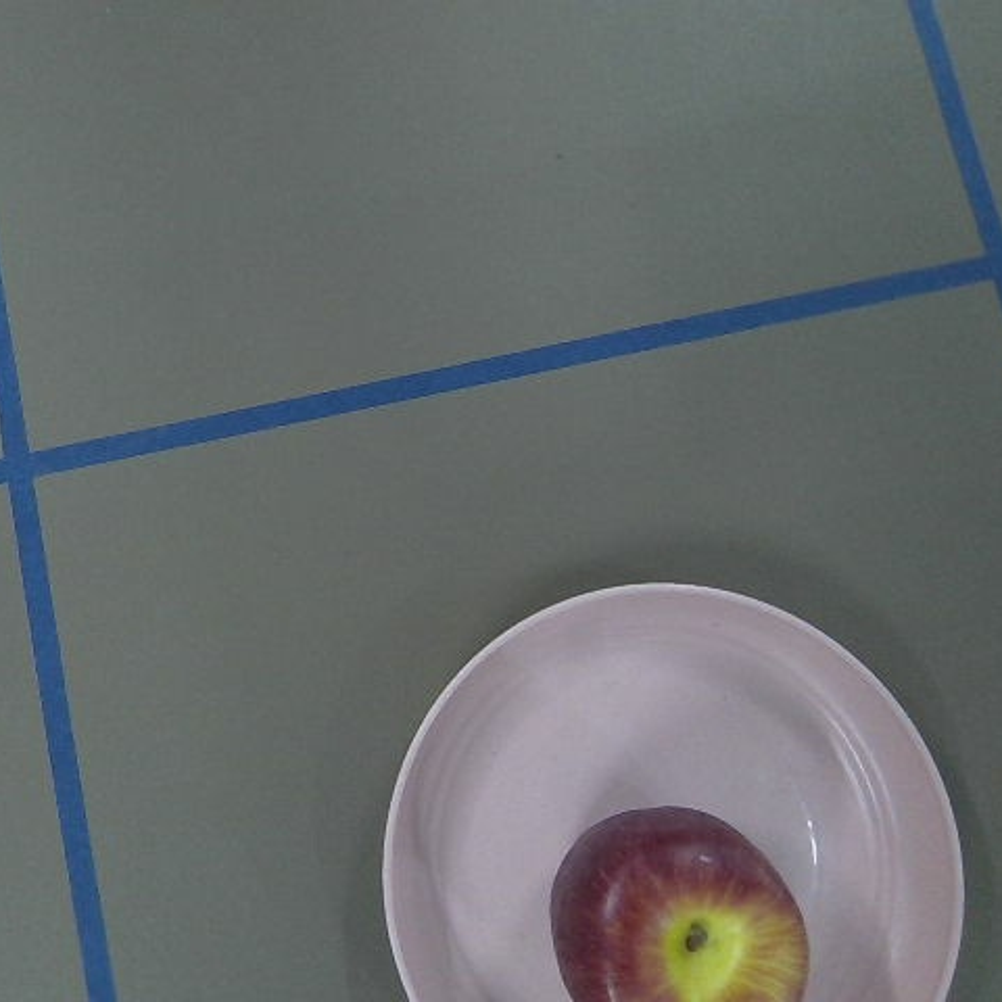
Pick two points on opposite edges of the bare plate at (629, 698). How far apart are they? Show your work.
Actual size ≈ 19.2 cm
Opposite edges: (393, 793), (944, 793)
Size in pixels = 944 - 393 = 551 px
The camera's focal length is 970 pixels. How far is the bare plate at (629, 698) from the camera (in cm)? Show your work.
Distance from the camera = focal length · actual size / size in pixels = 970 · 19.2 / 551 = 33.8 cm
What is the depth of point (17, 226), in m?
0.396
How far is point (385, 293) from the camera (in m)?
0.390
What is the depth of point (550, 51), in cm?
40.3
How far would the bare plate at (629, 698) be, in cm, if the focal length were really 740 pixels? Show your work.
Distance from the camera = focal length · actual size / size in pixels = 740 · 19.2 / 551 = 25.8 cm
